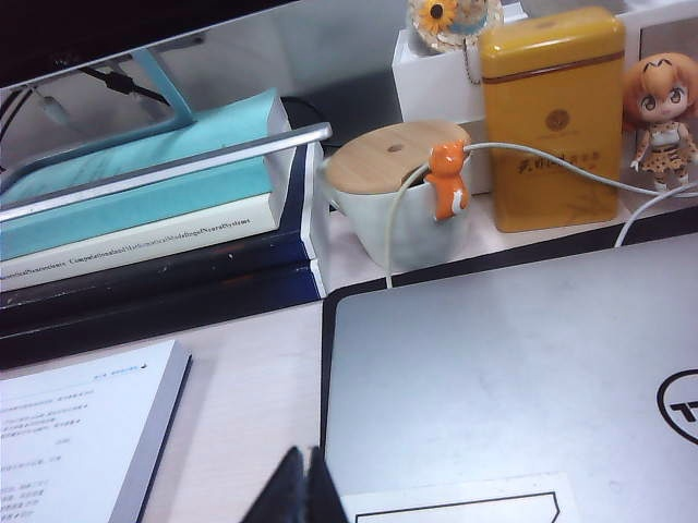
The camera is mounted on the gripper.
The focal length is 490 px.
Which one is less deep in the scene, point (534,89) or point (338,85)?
point (534,89)
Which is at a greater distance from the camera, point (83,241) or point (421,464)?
point (83,241)
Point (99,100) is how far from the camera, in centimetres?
50.3
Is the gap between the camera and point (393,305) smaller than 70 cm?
yep
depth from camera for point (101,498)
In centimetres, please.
24.2
